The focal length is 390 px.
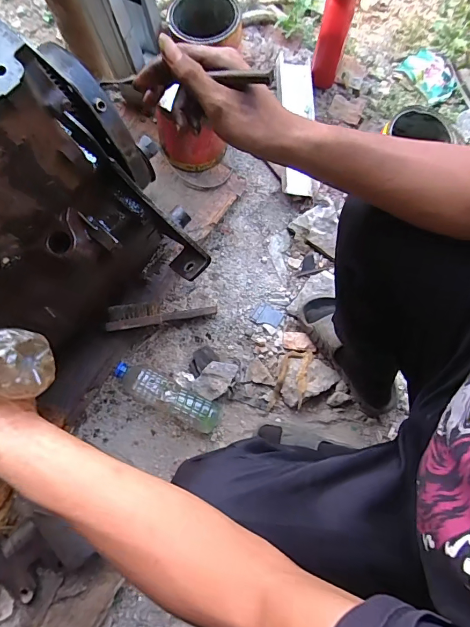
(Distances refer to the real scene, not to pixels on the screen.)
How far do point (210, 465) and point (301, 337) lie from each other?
0.44 meters

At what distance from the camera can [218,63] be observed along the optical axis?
31.7cm

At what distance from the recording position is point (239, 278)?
86.3cm

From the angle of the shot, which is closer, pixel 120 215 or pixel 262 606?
pixel 262 606

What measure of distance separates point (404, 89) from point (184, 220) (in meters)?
0.66

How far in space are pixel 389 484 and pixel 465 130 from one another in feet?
2.60

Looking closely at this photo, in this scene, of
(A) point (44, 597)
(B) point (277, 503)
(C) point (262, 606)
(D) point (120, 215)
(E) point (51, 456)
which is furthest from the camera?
(A) point (44, 597)

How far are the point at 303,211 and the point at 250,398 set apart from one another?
0.42 metres

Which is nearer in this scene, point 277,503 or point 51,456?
point 51,456

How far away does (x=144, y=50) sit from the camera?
786 mm

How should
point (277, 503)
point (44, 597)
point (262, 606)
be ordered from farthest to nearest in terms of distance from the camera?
point (44, 597)
point (277, 503)
point (262, 606)

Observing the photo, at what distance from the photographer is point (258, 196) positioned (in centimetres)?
86.5

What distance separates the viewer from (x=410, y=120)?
2.533 feet

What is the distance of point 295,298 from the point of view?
0.85 meters

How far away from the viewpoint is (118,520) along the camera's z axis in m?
0.31

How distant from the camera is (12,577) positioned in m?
0.67

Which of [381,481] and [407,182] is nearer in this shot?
[407,182]

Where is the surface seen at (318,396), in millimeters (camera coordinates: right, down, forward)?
(173, 172, 813)

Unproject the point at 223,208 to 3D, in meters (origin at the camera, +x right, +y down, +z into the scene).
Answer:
(-0.025, -0.228, 0.849)

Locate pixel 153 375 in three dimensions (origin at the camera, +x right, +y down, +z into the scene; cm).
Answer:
(-15.8, 12.0, 75.9)

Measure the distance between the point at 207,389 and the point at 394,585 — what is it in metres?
0.48

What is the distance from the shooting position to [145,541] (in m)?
0.30

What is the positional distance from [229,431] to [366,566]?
0.43 m
